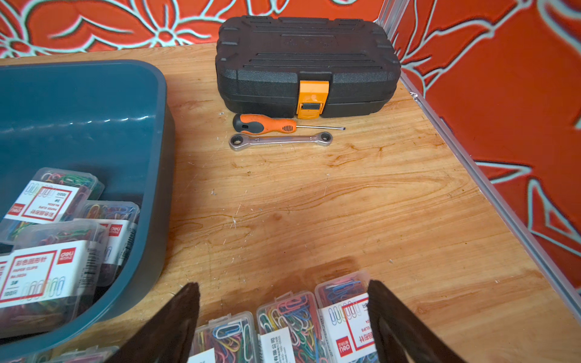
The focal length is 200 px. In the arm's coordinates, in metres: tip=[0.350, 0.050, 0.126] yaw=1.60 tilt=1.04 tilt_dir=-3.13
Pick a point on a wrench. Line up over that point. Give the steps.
Wrench: at (280, 140)
Going straight down, the gripper lands at: (283, 303)
Error right in the image: about -0.006 m
Error up in the image: about 0.179 m
Image right, in the arm's axes = (cos(yaw), sin(yaw)) = (cos(1.60), sin(1.60)) = (-0.029, 1.000)
Image up, in the arm's axes = (-sin(yaw), cos(yaw)) = (-1.000, -0.029)
Move = error right * image right + error up * image up = -0.006 * (-0.029, 1.000) + 0.179 * (-1.000, -0.029) = (-0.179, -0.011) m
Goal = tip + move = (0.350, 0.050) + (-0.179, -0.011) = (0.171, 0.039) m
Length of the move = sqrt((-0.179)^2 + (-0.011)^2) = 0.179 m
Already lined up (within 0.02 m)? 0.179 >= 0.02, so no
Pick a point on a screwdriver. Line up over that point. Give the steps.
Screwdriver: at (267, 123)
Going straight down, the gripper lands at: (283, 303)
Error right in the image: about -0.023 m
Error up in the image: about 0.191 m
Image right, in the arm's axes = (cos(yaw), sin(yaw)) = (cos(1.60), sin(1.60)) = (-0.029, 1.000)
Image up, in the arm's axes = (-sin(yaw), cos(yaw)) = (-1.000, -0.029)
Move = error right * image right + error up * image up = -0.023 * (-0.029, 1.000) + 0.191 * (-1.000, -0.029) = (-0.190, -0.029) m
Goal = tip + move = (0.350, 0.050) + (-0.190, -0.029) = (0.160, 0.021) m
Length of the move = sqrt((-0.190)^2 + (-0.029)^2) = 0.192 m
Already lined up (within 0.02 m)? 0.192 >= 0.02, so no
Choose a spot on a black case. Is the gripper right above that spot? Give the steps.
Black case: at (306, 63)
Going straight down, the gripper lands at: (283, 303)
Error right in the image: about 0.026 m
Error up in the image: about 0.241 m
Image right, in the arm's axes = (cos(yaw), sin(yaw)) = (cos(1.60), sin(1.60)) = (-0.029, 1.000)
Image up, in the arm's axes = (-sin(yaw), cos(yaw)) = (-1.000, -0.029)
Move = error right * image right + error up * image up = 0.026 * (-0.029, 1.000) + 0.241 * (-1.000, -0.029) = (-0.242, 0.019) m
Goal = tip + move = (0.350, 0.050) + (-0.242, 0.019) = (0.108, 0.069) m
Length of the move = sqrt((-0.242)^2 + 0.019^2) = 0.243 m
Lined up (within 0.02 m)? 0.243 >= 0.02, so no
